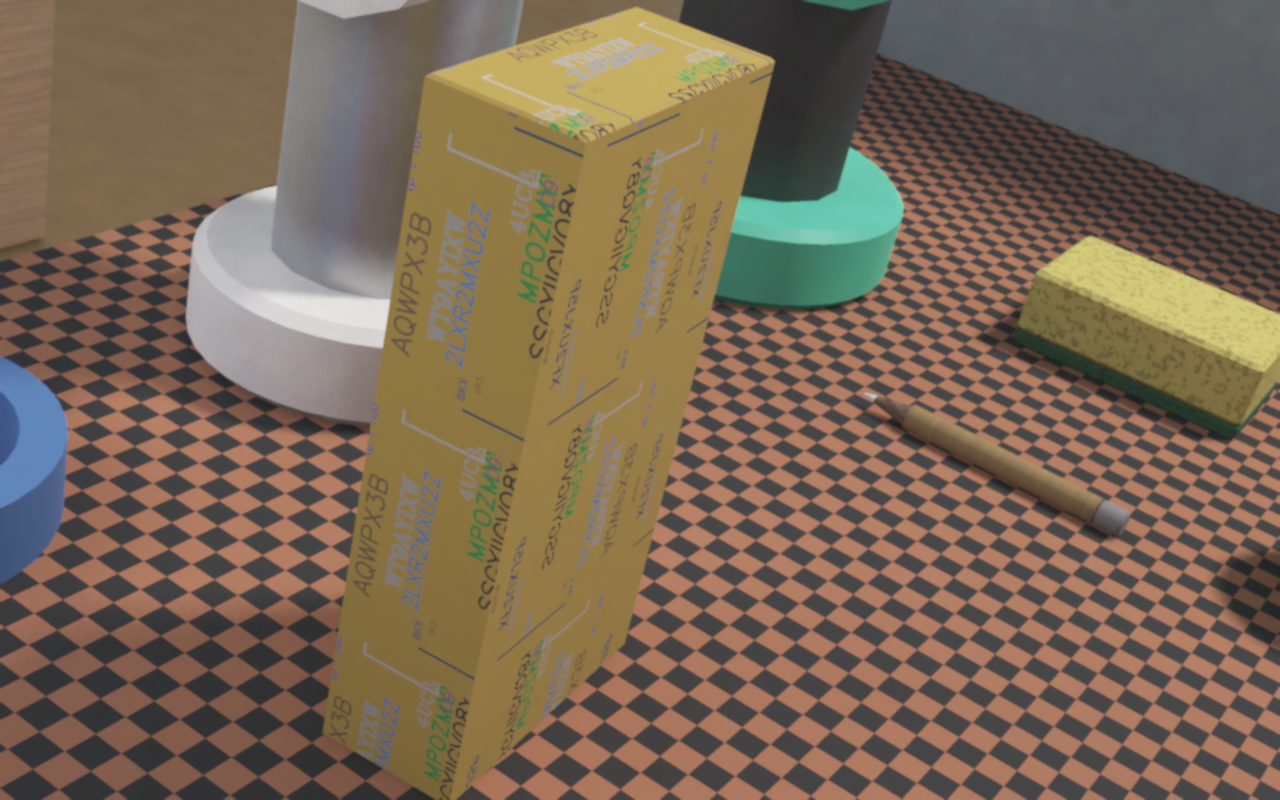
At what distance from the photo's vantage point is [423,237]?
350mm

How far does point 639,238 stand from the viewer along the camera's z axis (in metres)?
0.365

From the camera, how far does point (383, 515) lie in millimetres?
383

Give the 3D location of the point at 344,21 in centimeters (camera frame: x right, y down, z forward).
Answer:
(-8.6, -11.1, 50.3)

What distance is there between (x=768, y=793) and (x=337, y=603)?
0.412 ft

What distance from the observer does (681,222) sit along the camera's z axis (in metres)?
0.382

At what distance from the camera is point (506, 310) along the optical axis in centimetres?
34.6

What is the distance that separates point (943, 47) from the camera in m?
0.994

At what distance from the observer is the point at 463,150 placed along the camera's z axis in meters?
0.338

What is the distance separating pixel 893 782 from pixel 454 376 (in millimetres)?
172

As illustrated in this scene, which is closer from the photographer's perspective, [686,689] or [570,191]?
[570,191]

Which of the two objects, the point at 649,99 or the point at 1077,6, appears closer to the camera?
the point at 649,99

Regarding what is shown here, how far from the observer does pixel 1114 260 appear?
0.713m

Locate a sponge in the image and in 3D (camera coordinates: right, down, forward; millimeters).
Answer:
(1154, 335), at (199, -25, 668)

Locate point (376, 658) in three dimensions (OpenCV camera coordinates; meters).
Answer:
(-0.061, 0.060, 0.399)

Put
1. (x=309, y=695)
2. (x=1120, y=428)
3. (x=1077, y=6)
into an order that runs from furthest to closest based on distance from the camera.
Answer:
(x=1077, y=6), (x=1120, y=428), (x=309, y=695)
